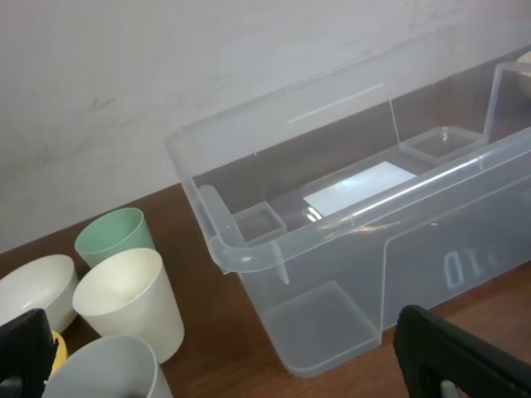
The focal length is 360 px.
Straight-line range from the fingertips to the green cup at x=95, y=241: 331 mm.
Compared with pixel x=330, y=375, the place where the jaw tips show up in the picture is higher.
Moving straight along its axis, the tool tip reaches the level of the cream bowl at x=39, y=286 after 277 mm.
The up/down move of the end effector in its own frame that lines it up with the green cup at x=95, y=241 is 142 mm down.
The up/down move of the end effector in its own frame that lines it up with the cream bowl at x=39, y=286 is 218 mm down.
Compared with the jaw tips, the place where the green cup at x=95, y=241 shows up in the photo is higher.
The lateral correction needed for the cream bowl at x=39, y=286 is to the left.
